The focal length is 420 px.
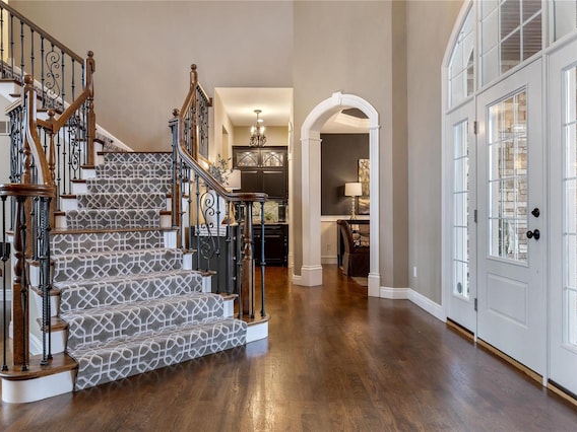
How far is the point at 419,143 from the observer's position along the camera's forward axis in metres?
5.17

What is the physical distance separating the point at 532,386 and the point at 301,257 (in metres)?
4.17

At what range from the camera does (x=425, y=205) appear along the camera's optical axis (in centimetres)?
497

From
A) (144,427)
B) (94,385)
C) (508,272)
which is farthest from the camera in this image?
(508,272)

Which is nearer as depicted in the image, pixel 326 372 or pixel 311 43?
pixel 326 372

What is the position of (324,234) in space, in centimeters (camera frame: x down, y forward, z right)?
(43, 956, 82)

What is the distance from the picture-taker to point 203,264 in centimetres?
495

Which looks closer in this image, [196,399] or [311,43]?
[196,399]

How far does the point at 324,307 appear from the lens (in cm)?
497

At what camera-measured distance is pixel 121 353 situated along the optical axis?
274cm

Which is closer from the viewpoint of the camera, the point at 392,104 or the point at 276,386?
the point at 276,386

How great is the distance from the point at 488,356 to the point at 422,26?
3774 millimetres

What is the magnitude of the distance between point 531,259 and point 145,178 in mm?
4004

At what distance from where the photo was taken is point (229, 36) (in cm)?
726

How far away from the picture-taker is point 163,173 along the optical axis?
16.9 ft

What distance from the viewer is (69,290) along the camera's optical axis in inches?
118

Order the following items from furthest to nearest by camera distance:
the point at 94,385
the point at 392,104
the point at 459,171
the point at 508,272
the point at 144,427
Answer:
the point at 392,104 → the point at 459,171 → the point at 508,272 → the point at 94,385 → the point at 144,427

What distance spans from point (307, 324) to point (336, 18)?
4.42m

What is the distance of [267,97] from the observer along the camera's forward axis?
7.76 meters

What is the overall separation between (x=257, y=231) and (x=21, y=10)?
5.90 metres

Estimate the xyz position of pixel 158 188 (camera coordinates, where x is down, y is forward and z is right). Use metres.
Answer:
(-0.33, 4.87, -1.52)

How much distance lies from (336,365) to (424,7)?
419 cm

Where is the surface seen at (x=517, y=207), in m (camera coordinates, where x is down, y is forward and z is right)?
(-0.06, 3.10, 1.68)
